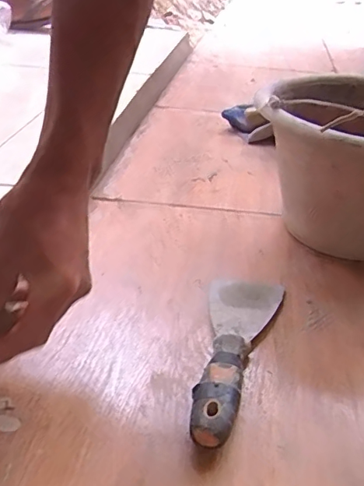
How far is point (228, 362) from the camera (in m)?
0.409
